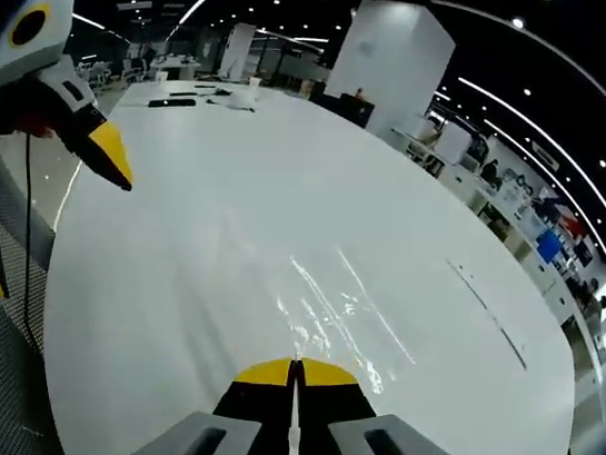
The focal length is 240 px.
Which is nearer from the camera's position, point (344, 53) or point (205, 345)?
point (205, 345)

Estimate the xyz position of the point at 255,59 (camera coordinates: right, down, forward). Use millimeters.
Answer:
(-1125, -4225, 4679)

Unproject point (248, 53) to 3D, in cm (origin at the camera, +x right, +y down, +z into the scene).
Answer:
(-127.4, -433.4, 453.5)

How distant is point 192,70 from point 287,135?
4.892m

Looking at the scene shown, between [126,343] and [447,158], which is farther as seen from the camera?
[447,158]

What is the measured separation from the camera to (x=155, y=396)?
0.351ft

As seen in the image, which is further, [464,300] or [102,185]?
[464,300]

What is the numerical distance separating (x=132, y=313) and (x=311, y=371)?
0.516 ft

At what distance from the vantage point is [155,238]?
0.214m

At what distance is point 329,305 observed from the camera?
0.227m

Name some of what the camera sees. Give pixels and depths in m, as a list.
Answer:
- resealable bag (340, 313): 0.224 m
- white table (270, 183): 0.378 m

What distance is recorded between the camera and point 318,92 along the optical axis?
9.920 ft

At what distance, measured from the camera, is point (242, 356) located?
6.25 inches

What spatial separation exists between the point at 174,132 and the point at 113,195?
10.21 inches

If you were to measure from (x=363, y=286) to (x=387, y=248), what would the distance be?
106mm

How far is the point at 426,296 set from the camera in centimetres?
28.9

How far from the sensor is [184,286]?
0.614 ft

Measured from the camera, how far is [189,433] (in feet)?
0.127
